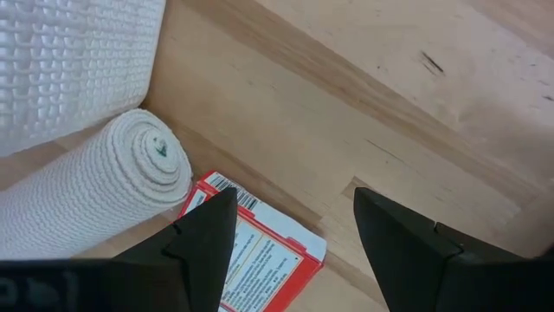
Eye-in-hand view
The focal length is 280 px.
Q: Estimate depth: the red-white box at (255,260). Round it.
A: 15 centimeters
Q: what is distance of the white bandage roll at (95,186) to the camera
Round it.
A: 12 centimeters
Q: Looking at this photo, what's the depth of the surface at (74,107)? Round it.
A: 12 centimeters
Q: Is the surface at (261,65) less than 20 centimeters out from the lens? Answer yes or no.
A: yes
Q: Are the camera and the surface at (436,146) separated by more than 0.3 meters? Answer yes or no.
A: no
